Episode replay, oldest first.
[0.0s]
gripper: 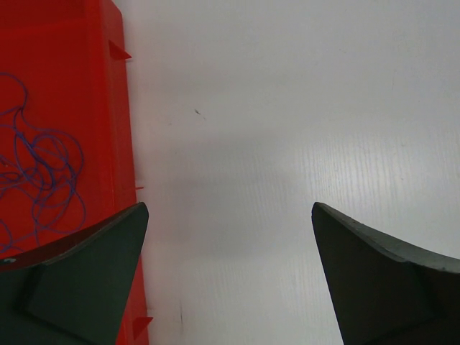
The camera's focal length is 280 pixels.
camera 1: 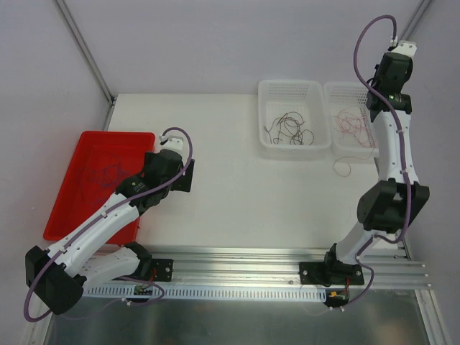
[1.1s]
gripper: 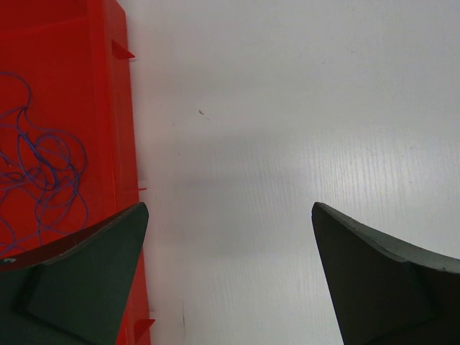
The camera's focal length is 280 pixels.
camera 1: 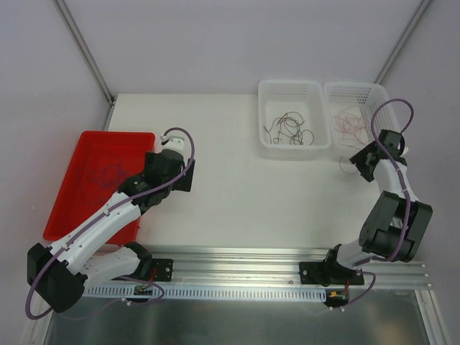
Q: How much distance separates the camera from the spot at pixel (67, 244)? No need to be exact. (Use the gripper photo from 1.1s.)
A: Its depth is about 9 cm.
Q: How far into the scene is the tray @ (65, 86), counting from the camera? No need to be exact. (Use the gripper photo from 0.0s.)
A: 33 cm from the camera.
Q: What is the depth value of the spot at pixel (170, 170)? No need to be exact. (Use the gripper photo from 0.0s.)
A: Looks like 32 cm.
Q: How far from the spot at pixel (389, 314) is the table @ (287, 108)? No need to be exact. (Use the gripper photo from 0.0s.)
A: It's about 24 cm.
